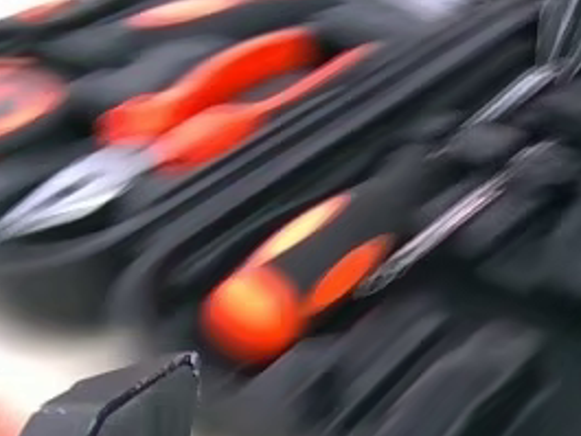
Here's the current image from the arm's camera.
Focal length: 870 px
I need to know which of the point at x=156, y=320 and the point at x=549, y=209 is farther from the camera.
point at x=549, y=209

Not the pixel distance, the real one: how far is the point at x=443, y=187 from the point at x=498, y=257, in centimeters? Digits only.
3

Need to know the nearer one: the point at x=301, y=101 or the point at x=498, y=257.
point at x=498, y=257

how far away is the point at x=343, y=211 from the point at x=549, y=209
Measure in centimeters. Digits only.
6

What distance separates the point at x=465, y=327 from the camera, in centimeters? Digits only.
20

